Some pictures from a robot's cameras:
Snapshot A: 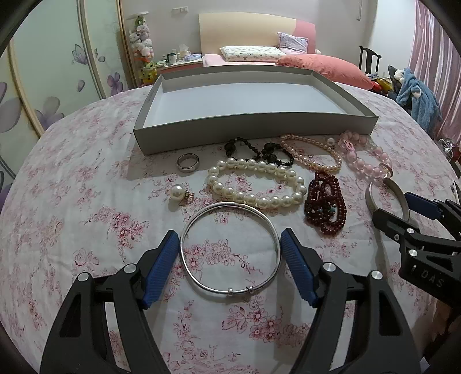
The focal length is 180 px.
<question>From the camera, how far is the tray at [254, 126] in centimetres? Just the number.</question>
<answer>17.3</answer>
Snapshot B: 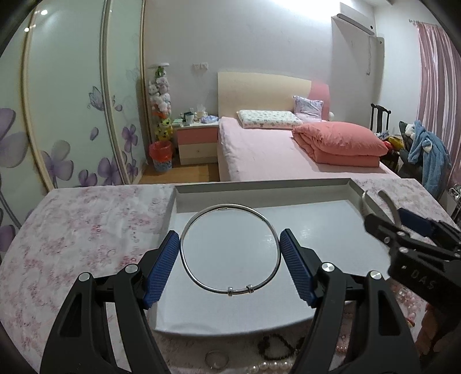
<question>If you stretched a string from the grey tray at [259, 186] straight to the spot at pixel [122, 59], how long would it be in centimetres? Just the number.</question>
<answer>177.0</answer>
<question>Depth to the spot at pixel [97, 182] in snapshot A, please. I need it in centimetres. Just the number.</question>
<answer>15.6</answer>
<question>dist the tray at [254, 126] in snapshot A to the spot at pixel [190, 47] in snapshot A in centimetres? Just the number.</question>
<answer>216.7</answer>
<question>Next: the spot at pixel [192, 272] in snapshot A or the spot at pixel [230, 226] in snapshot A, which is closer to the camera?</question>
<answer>spot at pixel [192, 272] in snapshot A</answer>
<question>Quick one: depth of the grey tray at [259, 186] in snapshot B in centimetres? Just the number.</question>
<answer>28.2</answer>
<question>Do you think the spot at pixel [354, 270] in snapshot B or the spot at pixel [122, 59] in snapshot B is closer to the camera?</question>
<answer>spot at pixel [354, 270] in snapshot B</answer>
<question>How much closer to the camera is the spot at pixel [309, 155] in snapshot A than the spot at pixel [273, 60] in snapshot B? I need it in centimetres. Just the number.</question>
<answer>154.6</answer>
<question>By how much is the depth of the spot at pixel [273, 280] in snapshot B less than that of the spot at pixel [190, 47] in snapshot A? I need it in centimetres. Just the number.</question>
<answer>141.0</answer>
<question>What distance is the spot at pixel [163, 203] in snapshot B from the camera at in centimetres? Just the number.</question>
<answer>28.5</answer>
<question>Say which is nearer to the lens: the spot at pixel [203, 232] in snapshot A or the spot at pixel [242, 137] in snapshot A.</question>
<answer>spot at pixel [203, 232] in snapshot A</answer>
